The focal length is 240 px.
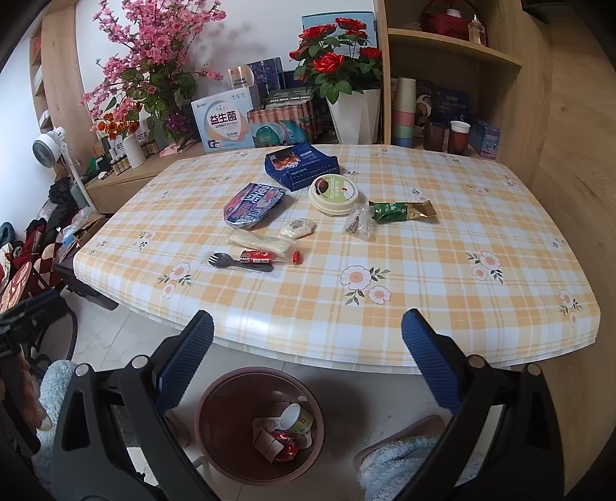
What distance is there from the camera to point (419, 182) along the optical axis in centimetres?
45.6

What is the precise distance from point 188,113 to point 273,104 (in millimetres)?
531

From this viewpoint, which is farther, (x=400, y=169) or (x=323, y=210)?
(x=400, y=169)

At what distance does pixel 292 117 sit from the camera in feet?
2.094

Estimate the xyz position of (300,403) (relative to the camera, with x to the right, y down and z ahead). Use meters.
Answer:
(-0.023, 0.427, 0.547)

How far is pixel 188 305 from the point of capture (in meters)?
0.293

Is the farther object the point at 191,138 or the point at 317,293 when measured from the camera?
the point at 191,138

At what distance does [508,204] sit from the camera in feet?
1.237

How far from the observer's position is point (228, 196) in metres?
0.493

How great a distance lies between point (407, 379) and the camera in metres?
0.598

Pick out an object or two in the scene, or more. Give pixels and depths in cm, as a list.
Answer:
- checked tablecloth (424,270): 28.9 cm
- round lidded tub (333,193): 38.7 cm
- colourful pouch (254,206): 40.4 cm
- plastic bottle (258,256): 32.6 cm
- black spork (239,264): 33.2 cm
- bin (231,405): 46.0 cm

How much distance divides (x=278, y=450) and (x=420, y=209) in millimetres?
641

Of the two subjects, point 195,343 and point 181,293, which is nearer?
point 195,343

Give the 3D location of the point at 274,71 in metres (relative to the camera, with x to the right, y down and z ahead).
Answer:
(-0.128, -0.654, 0.700)

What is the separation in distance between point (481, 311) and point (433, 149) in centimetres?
59.4

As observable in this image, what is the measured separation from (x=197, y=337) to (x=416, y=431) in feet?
2.198

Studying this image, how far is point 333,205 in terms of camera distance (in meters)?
0.375

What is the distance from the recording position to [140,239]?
423 mm
